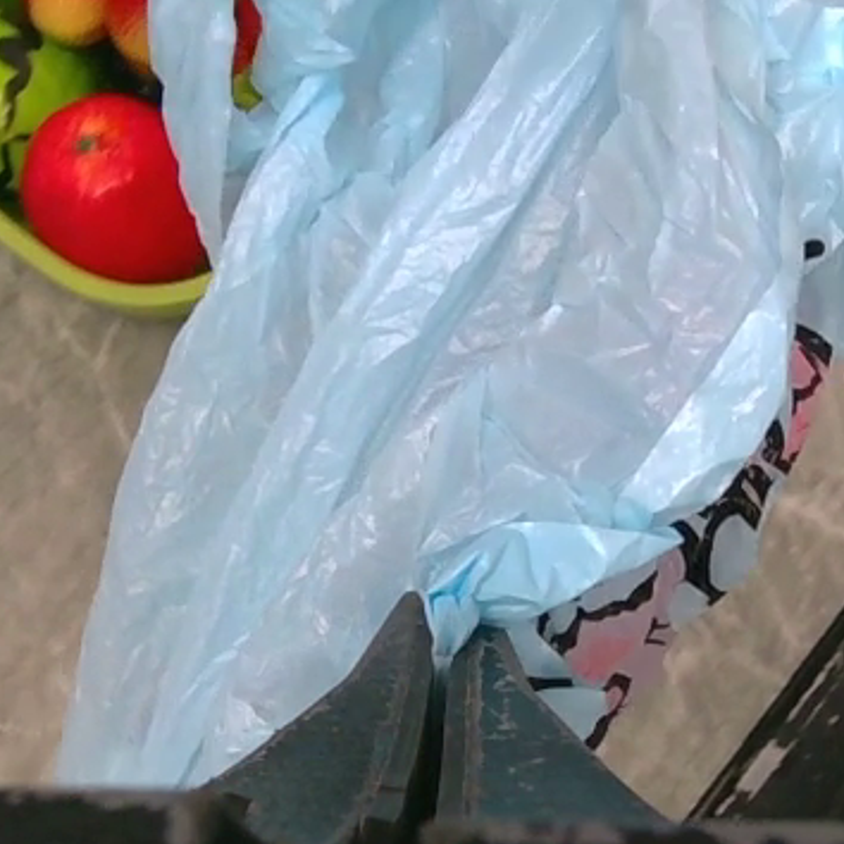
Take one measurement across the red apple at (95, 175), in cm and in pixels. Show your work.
Real size ≈ 7.2 cm
Endpoints: (73, 103), (130, 283)
Apparent size = √((130 − 73)² + (283 − 103)²) = 189 px
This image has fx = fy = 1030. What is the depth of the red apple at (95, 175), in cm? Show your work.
Depth = focal length × real size / apparent size = 1030 × 7.2 / 189 = 39.2 cm
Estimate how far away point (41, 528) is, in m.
0.469
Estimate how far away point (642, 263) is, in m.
0.142
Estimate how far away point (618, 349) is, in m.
0.139
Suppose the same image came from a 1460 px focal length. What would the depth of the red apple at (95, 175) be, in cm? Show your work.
Depth = focal length × real size / apparent size = 1460 × 7.2 / 189 = 55.6 cm
